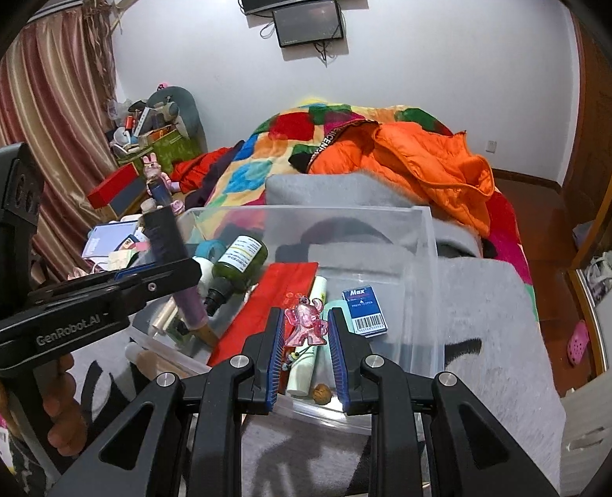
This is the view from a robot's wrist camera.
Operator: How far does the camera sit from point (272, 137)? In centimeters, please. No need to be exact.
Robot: Close to 71 centimeters.
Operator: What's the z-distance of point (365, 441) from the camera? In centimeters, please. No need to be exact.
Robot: Point (365, 441) sits about 12 centimeters away.
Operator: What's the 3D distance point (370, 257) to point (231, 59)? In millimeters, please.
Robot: Somewhere around 1744 millimeters.
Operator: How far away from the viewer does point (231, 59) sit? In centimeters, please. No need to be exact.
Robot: The depth is 122 centimeters.
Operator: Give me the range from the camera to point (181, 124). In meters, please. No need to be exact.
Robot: Looks like 1.44 meters.
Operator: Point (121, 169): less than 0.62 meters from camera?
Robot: no
